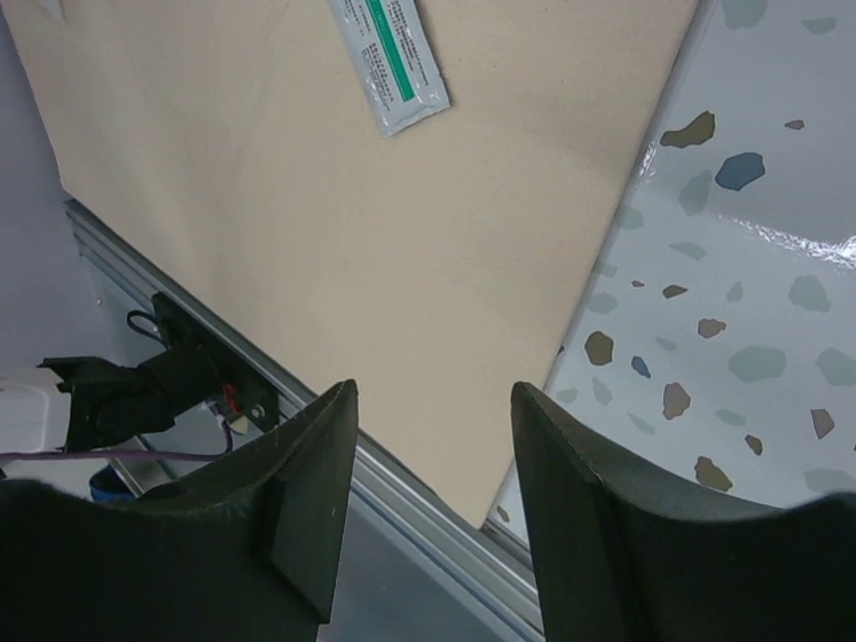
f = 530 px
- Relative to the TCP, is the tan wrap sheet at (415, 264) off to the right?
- No.
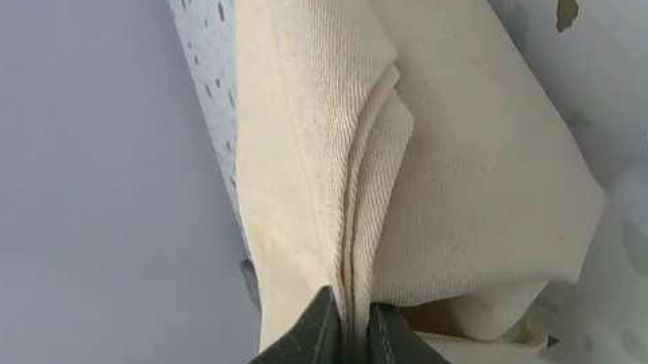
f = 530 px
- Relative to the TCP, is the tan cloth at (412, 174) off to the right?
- Yes.
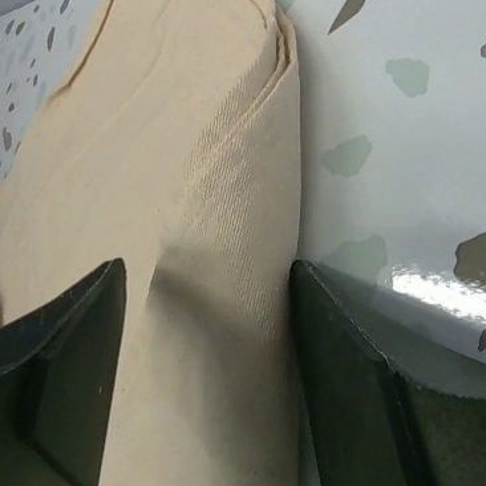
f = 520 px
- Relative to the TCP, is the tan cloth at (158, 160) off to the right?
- No.
